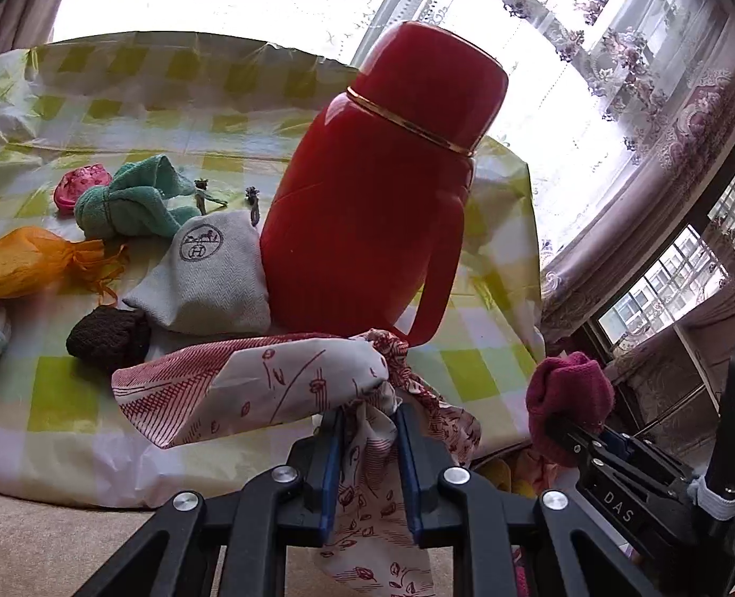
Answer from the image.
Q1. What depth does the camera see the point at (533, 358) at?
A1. 36.1 centimetres

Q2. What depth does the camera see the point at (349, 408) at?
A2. 10.2 centimetres

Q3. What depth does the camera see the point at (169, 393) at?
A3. 9.0 centimetres

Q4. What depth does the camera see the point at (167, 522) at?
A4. 5.0 centimetres

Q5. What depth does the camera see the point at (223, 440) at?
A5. 16.7 centimetres

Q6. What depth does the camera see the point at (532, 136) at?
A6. 77.9 centimetres

